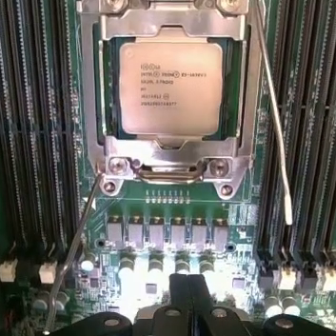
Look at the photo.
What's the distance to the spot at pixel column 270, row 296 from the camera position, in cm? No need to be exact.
20 cm
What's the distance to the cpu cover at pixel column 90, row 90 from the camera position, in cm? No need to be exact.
16 cm
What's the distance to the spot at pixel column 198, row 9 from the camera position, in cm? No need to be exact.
15 cm
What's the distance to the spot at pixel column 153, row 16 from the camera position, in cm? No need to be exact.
15 cm
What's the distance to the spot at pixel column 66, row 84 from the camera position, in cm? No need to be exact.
16 cm
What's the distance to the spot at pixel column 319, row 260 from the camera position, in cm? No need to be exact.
18 cm
